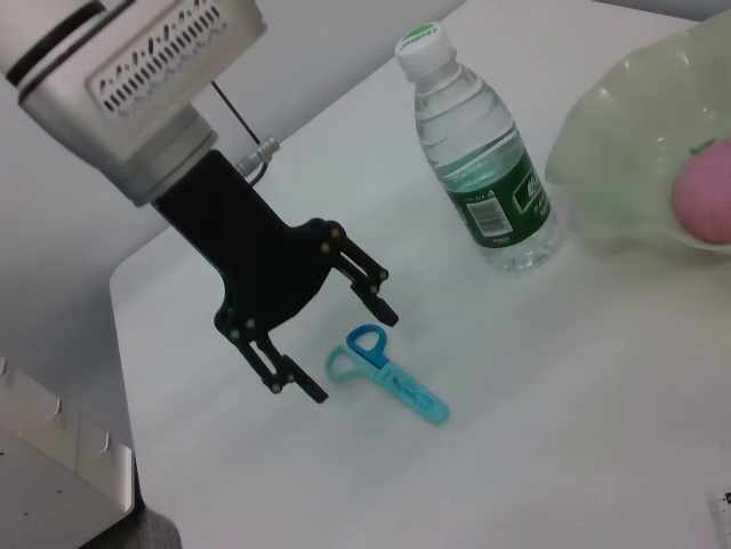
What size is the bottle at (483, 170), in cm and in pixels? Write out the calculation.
Physical size ≈ 17.8 cm
Edge pixels: (420, 28), (527, 268)
Apparent size = √((527 − 420)² + (268 − 28)²) = 263 px
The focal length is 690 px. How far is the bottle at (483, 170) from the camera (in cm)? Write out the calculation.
Depth = focal length × physical size / apparent size = 690 × 17.8 / 263 = 46.7 cm
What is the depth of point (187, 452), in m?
0.536
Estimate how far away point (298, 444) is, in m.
0.482
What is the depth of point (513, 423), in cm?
40.6
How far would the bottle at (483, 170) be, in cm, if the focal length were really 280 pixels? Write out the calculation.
Depth = focal length × physical size / apparent size = 280 × 17.8 / 263 = 19.0 cm
